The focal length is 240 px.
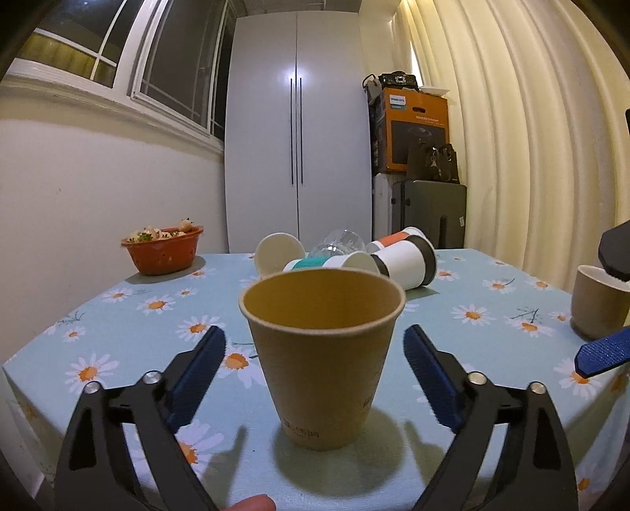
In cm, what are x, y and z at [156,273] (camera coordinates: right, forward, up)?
(-30.2, 38.8, -2.0)

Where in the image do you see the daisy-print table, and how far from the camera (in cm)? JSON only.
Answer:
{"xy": [492, 326], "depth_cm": 20.5}

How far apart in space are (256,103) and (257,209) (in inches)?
30.66

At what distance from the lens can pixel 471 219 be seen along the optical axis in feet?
3.537

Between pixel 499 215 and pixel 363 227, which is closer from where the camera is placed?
pixel 499 215

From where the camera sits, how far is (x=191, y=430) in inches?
4.22

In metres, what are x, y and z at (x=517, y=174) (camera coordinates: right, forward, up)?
(0.866, 0.728, 0.381)

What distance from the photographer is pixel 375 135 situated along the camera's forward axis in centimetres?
144.8

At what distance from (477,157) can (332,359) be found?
1338 millimetres

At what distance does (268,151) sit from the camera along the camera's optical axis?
1.496 metres

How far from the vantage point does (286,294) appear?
12.3cm

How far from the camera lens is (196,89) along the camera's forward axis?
3.471ft

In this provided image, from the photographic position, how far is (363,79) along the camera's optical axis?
1.354m

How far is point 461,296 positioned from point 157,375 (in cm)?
33.7

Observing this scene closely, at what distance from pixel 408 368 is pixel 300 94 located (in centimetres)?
175.5

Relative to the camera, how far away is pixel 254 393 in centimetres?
14.8

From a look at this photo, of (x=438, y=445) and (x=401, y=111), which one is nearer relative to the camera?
(x=438, y=445)

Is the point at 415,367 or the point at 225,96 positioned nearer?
the point at 415,367
